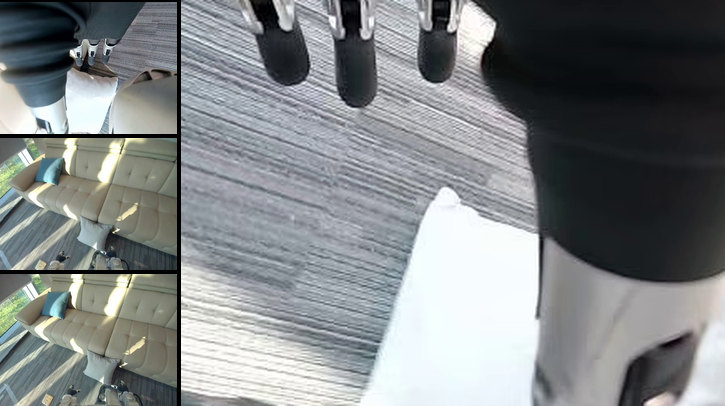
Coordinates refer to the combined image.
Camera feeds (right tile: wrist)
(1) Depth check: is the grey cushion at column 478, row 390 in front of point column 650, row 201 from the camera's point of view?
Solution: no
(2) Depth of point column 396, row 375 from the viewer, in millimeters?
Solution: Close to 560 millimeters.
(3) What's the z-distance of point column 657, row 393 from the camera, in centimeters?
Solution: It's about 8.5 centimeters away.
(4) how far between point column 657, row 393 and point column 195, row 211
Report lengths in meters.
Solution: They're about 0.586 meters apart.
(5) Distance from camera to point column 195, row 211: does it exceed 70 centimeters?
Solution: no
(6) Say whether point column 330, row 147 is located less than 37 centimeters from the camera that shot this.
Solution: no
